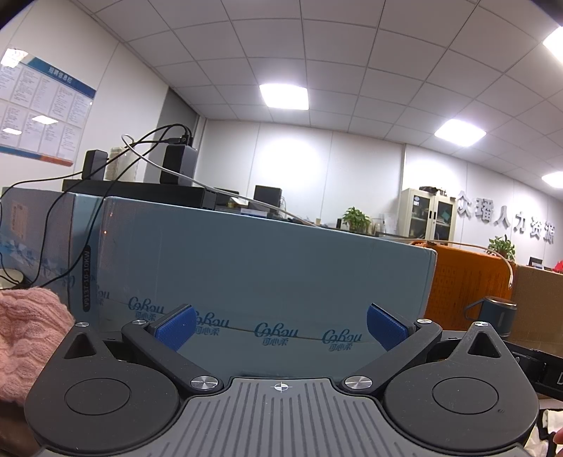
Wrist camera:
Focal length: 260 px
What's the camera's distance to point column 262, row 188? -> The camera is 11.6 feet from point column 262, row 188.
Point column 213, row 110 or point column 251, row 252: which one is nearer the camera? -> Should be point column 251, row 252.
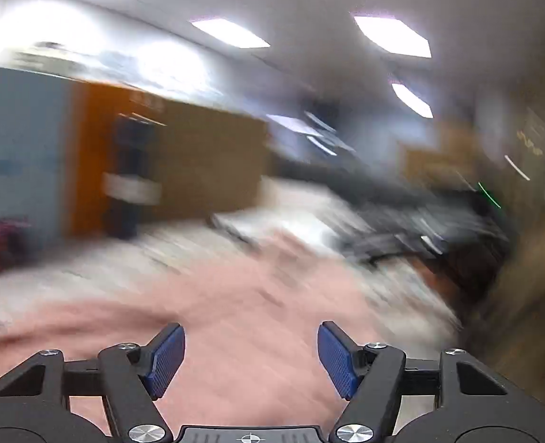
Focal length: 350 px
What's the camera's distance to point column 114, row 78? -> The camera is 13.5 feet from point column 114, row 78.
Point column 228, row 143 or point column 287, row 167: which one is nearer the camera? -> Should be point column 228, row 143.
